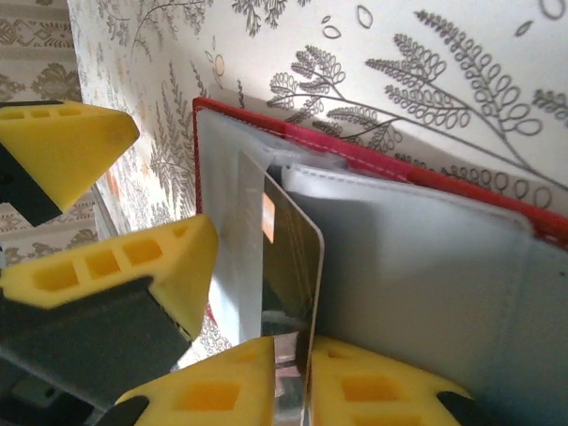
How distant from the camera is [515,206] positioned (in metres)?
0.06

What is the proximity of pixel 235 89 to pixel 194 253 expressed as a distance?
0.06 meters

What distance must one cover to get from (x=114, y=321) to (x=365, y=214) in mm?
72

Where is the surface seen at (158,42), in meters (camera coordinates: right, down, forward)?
(-0.064, -0.086, 0.185)

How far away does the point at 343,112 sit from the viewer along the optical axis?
0.276 ft

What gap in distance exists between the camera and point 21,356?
86 mm

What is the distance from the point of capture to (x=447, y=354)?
0.06m

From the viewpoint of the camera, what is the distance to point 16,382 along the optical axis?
0.305ft

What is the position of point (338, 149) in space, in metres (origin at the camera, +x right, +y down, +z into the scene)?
(0.013, -0.015, 0.085)

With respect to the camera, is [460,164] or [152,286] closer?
[460,164]

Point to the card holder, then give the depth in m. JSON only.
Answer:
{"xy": [425, 270], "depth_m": 0.064}

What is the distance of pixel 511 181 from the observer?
0.184 feet

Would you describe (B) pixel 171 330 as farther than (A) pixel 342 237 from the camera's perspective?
Yes

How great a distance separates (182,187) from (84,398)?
0.374 ft

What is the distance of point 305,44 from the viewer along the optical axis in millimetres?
91

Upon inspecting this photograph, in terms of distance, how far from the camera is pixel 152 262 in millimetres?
108

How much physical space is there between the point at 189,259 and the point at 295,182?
0.05m

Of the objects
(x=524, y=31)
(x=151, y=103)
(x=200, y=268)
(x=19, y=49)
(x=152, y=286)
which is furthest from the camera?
(x=19, y=49)

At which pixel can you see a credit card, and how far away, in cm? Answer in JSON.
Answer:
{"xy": [291, 260], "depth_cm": 8.6}
